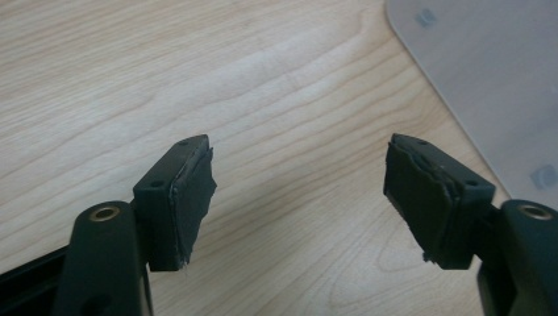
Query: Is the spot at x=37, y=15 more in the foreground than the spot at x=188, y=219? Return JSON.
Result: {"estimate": false}
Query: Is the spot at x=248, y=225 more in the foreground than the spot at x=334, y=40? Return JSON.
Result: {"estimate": true}
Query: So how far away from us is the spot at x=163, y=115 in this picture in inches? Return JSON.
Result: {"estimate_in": 5.7}
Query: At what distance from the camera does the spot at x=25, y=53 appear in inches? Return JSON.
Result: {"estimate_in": 5.6}
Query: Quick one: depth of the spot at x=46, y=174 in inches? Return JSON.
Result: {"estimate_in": 5.1}
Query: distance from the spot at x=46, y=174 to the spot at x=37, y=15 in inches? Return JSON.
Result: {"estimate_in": 3.4}
